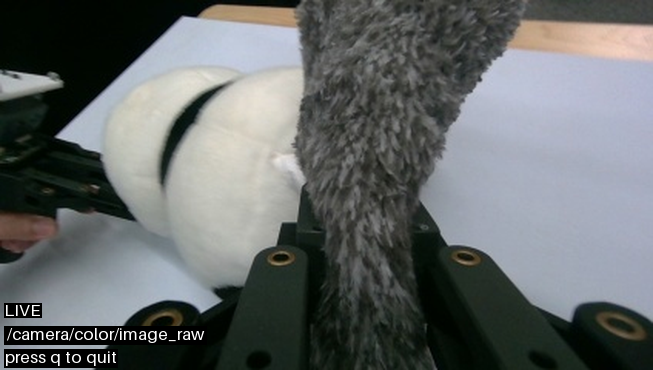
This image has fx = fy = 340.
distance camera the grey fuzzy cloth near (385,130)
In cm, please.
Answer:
Approximately 7.6 cm.
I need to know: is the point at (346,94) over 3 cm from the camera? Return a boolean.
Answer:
True
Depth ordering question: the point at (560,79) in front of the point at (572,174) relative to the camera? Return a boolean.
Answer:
False
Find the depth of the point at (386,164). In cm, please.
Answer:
Approximately 7.5 cm.
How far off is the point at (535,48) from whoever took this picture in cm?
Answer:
Approximately 32.1 cm.
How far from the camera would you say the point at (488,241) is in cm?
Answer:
Approximately 22.2 cm.
